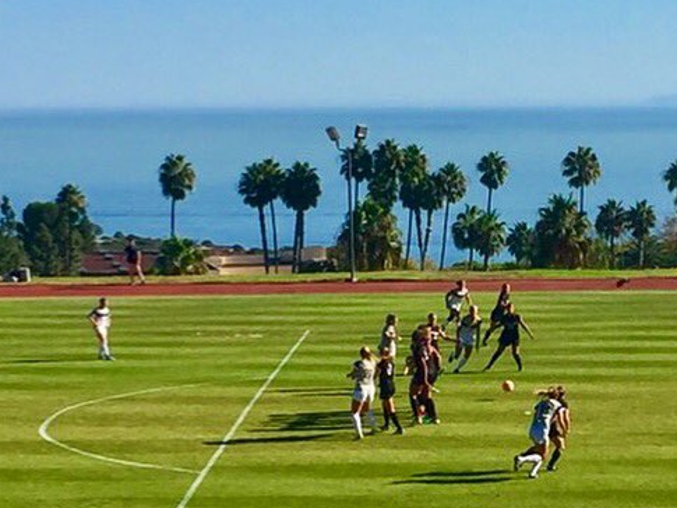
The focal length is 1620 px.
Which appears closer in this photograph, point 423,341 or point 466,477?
point 466,477

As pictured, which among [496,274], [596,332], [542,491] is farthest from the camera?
[496,274]

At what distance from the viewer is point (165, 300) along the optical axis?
59.1 meters

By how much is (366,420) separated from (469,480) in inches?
205

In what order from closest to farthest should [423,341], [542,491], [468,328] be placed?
[542,491]
[423,341]
[468,328]

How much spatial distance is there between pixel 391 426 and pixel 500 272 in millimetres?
41346

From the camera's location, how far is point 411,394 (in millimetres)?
32588

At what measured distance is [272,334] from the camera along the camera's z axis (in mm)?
47851

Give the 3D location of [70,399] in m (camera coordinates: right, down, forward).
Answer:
(-5.84, 3.19, 36.29)

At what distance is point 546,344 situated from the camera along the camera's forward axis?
146 feet

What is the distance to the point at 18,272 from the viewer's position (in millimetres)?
67344

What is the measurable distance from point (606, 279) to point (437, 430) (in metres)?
32.6

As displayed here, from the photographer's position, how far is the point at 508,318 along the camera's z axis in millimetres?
39333

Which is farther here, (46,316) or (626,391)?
(46,316)

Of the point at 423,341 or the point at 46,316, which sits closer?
the point at 423,341

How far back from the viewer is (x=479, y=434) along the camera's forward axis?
31398mm

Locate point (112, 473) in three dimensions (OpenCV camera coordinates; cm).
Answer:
(-389, 380, 2864)

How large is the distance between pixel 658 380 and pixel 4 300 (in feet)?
95.3

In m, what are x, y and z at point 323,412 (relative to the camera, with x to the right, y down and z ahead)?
(-0.31, 3.32, 34.18)

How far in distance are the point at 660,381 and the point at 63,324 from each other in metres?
21.1

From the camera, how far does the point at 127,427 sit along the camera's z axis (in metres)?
32.9

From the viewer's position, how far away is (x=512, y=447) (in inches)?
1190

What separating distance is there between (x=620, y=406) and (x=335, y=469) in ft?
27.4
